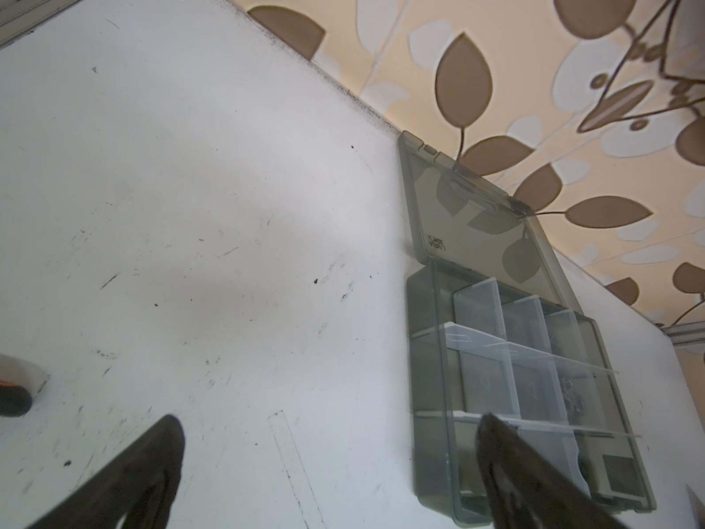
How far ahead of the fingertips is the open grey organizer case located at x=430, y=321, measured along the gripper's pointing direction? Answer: I'd say 15.6 cm.
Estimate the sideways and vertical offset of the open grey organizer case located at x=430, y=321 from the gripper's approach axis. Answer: You'd move 9.1 cm to the right and 7.7 cm down.
